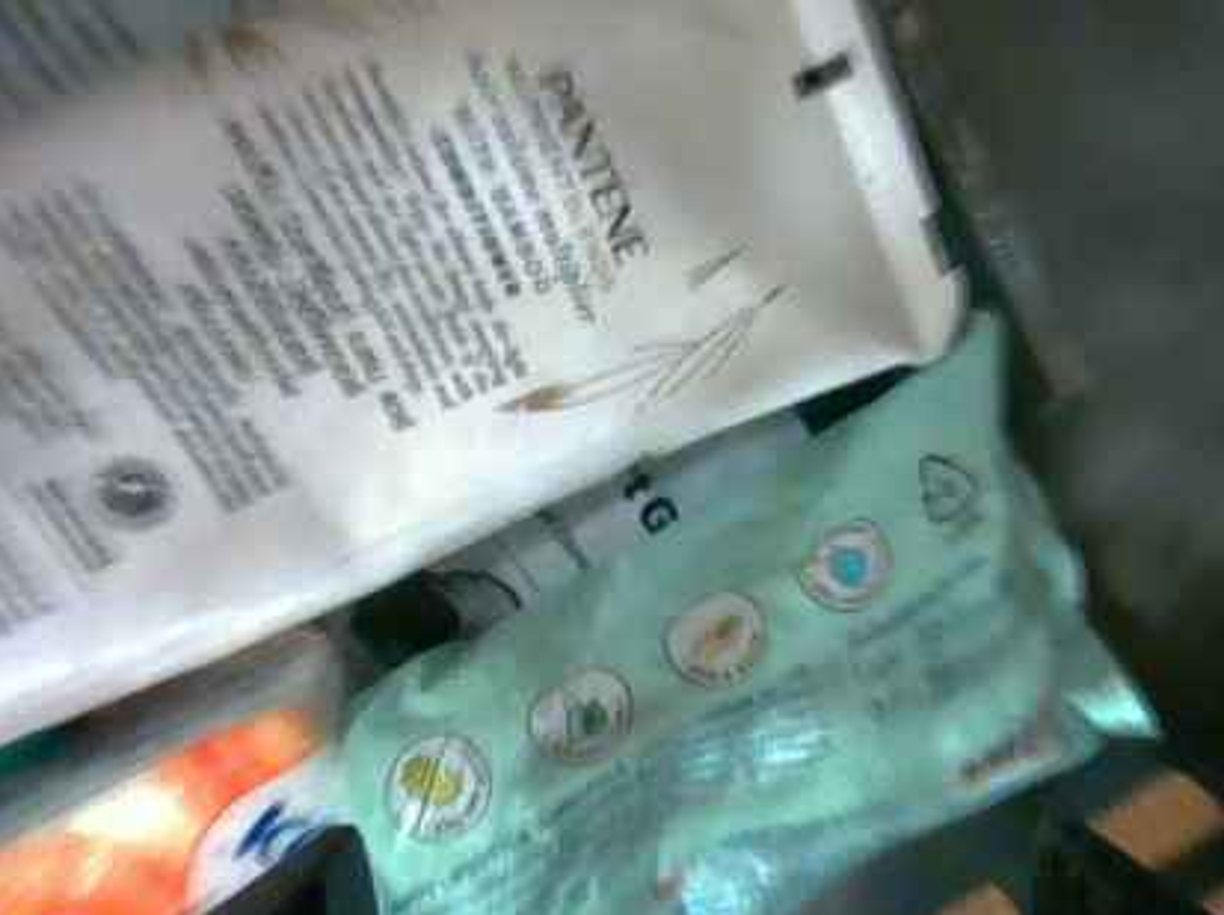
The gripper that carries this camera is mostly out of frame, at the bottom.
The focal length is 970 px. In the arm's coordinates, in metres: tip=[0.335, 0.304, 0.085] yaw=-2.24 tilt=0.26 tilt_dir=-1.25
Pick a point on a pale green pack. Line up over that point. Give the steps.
Pale green pack: pixel (807, 679)
Going straight down, the gripper lands at: (669, 754)
Gap right in the image ≈ 0.017 m
Gap up in the image ≈ 0.009 m
Image right, in the arm's axes = (cos(yaw), sin(yaw)) = (cos(-2.24), sin(-2.24)) = (-0.620, -0.784)
Image up, in the arm's axes = (-sin(yaw), cos(yaw)) = (0.784, -0.620)
Move = gap right × image right + gap up × image up = 0.017 × (-0.620, -0.784) + 0.009 × (0.784, -0.620) = (-0.003, -0.019) m
New position = tip + move = (0.335, 0.304) + (-0.003, -0.019) = (0.332, 0.285) m
Distance to move = √((-0.003)² + (-0.019)²) = 0.019 m
Already lined up (within 0.02 m)? 0.019 < 0.02, so yes
